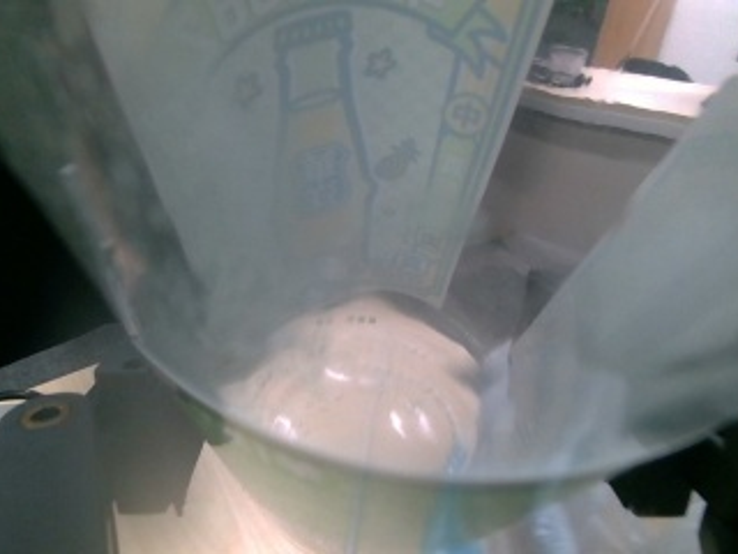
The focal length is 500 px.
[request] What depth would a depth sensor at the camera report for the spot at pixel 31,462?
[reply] 5.7 centimeters
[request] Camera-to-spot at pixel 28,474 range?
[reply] 5.5 centimeters
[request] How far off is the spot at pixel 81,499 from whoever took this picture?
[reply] 5.3 centimeters
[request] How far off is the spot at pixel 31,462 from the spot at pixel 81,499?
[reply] 1.0 centimeters
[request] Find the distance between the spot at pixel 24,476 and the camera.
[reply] 5.5 centimeters
